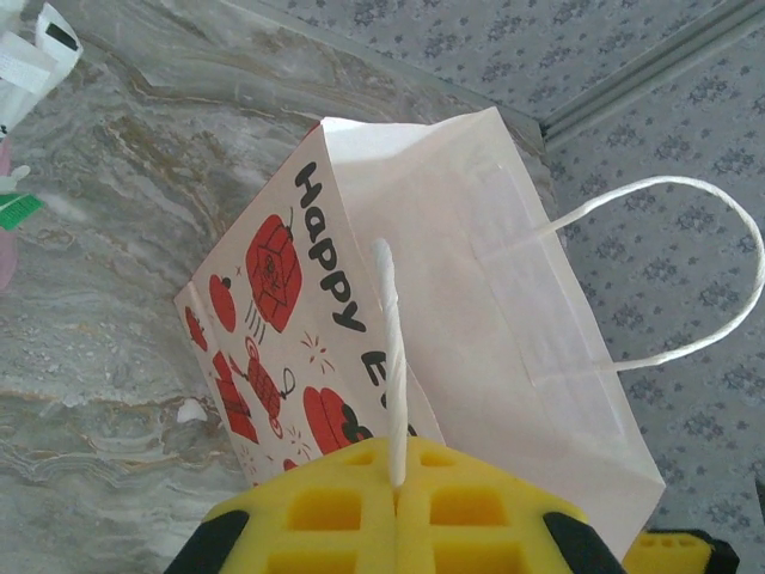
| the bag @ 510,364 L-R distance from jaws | 6.7cm right |
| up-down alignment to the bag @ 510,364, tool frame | 8.3cm down |
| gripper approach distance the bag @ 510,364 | 15.5cm |
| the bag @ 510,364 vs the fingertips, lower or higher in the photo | higher |
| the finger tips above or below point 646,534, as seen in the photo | above |
